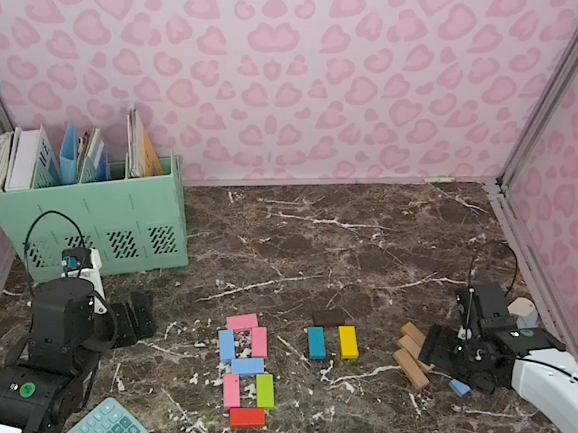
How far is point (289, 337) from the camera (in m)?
0.970
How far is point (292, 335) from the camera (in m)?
0.972
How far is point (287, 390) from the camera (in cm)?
90.2
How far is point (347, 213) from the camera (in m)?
1.179
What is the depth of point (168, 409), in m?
0.883
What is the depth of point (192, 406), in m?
0.888
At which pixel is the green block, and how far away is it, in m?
(265, 384), 0.903 m
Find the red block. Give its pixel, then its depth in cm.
(243, 417), 86.7 cm
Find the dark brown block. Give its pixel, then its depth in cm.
(322, 317), 99.3 cm
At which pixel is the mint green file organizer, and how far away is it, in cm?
(136, 222), 95.4 cm
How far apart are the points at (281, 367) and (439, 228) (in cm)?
51.1
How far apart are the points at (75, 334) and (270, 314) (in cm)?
51.0
